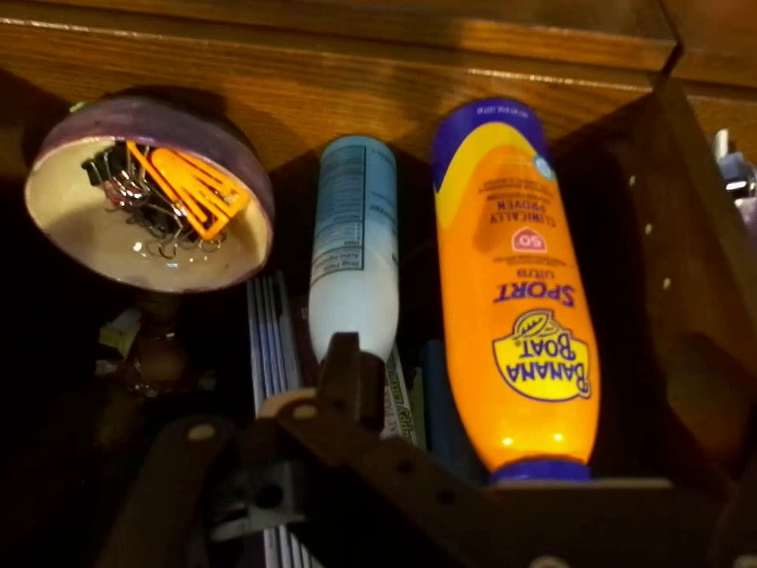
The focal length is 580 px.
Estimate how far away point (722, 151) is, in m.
0.301
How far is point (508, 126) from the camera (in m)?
0.265
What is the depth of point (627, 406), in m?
0.280
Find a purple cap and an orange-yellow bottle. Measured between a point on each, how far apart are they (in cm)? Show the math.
Purple cap: pixel (546, 470), depth ≈ 18.5 cm
Orange-yellow bottle: pixel (520, 344), depth ≈ 20.0 cm
Offset in the image plane ≈ 3.9 cm
Depth offset = 20.0 − 18.5 = 1.5 cm
Total distance = √(offset in the image plane² + depth offset²) = √(3.9² + 1.5²) = 4.2 cm
